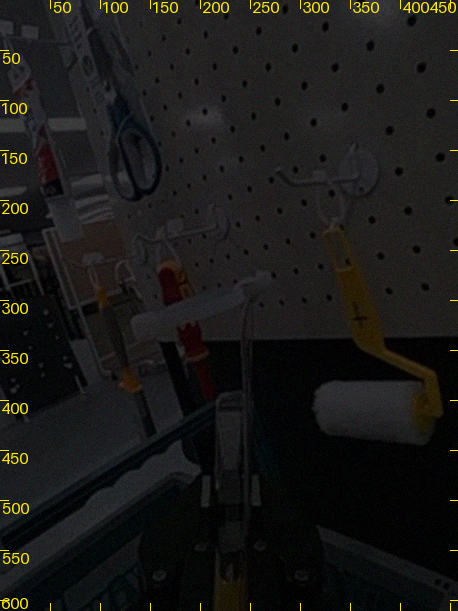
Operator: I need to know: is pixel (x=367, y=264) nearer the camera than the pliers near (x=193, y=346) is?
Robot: yes
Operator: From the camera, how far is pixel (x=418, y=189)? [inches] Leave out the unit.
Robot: 11.3
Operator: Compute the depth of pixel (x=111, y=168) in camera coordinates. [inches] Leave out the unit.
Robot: 15.7
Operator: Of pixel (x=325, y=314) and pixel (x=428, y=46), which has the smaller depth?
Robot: pixel (x=428, y=46)
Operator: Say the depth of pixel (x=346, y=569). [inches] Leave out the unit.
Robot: 11.2
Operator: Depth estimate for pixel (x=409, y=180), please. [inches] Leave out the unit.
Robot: 11.4
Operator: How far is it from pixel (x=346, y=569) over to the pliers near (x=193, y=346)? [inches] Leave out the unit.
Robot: 8.7
